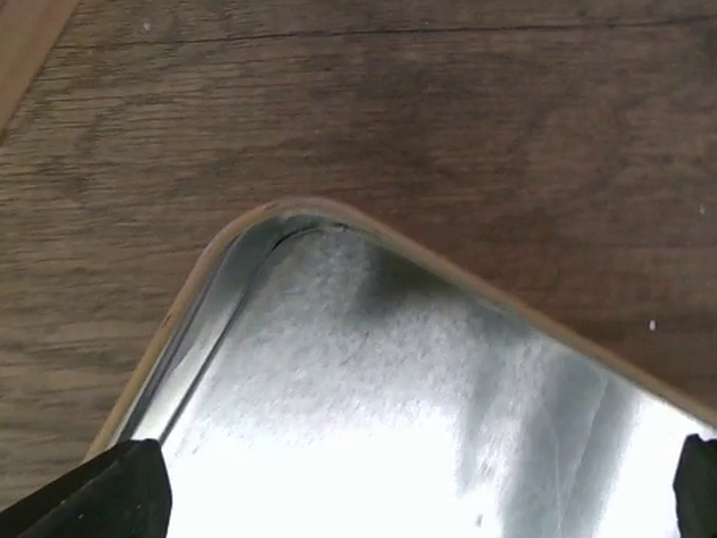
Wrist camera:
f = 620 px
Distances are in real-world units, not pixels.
How far is pixel (x=651, y=467) from pixel (x=684, y=371)?
Answer: 27 mm.
How far is pixel (x=505, y=35) from pixel (x=209, y=372)?
Answer: 121 mm.
How far is pixel (x=640, y=171) from pixel (x=176, y=239)?
Answer: 128 mm.
